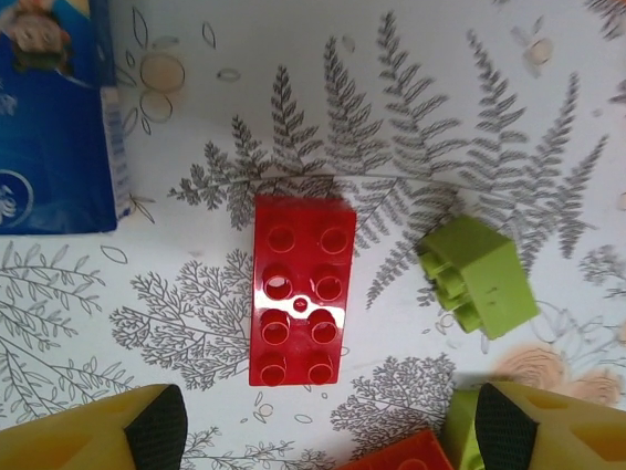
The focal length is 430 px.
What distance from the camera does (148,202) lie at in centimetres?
14.3

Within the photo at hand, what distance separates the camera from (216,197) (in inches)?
5.71

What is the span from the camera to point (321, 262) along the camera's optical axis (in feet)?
0.448

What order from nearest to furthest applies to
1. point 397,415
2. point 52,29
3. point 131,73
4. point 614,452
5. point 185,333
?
point 614,452 → point 52,29 → point 131,73 → point 185,333 → point 397,415

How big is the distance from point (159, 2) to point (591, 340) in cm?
21.5

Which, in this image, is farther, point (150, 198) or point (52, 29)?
point (150, 198)

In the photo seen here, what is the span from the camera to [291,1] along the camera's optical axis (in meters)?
0.131

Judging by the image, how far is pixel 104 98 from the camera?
0.370 ft

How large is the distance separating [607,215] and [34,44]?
0.200 meters

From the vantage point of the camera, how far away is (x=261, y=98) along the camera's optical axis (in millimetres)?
138

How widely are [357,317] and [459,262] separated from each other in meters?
0.049

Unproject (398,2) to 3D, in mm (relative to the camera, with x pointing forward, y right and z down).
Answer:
(135, 27, -73)

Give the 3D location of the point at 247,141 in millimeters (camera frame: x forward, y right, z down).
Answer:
(141, -21, -30)

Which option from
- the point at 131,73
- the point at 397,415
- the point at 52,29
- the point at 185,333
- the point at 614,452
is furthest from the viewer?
the point at 397,415

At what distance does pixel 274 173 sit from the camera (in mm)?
146

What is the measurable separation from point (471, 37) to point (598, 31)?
48mm

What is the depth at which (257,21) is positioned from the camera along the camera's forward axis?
131mm

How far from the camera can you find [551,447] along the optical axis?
0.063m

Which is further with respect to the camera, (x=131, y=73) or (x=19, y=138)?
(x=131, y=73)

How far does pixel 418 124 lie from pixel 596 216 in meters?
0.087

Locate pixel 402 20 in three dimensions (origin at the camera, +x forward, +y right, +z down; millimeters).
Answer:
(137, 28, -68)

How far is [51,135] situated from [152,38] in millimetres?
43

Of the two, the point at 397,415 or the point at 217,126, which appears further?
the point at 397,415
